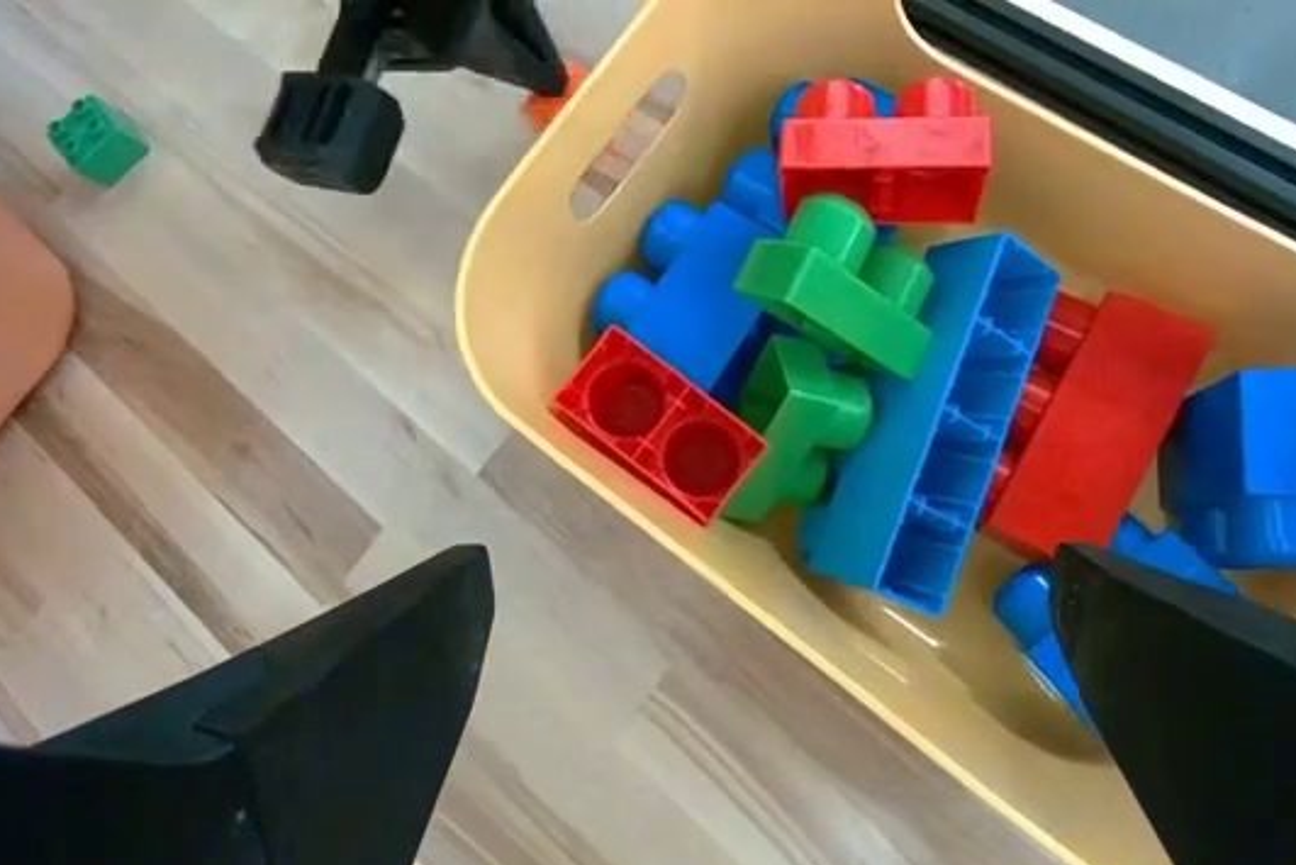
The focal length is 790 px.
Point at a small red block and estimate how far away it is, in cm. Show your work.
Position in the image: (649, 417)
Endpoints: (580, 367), (737, 486)
Size in pixels = √((737 - 580)² + (486 - 367)²) = 197 px
Physical size ≈ 6.3 cm
Distance = focal length × physical size / size in pixels = 790 × 6.3 / 197 = 25.3 cm
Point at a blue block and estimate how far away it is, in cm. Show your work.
Position in the image: (887, 537)
Endpoints: (866, 589), (992, 235)
Size in pixels = √((992 - 866)² + (589 - 235)²) = 376 px
Physical size ≈ 12.4 cm
Distance = focal length × physical size / size in pixels = 790 × 12.4 / 376 = 26.1 cm
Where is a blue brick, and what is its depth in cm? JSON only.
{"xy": [685, 315], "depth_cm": 27.1}
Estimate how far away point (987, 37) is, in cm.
32.8
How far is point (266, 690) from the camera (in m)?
0.065
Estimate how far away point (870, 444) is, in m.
0.272
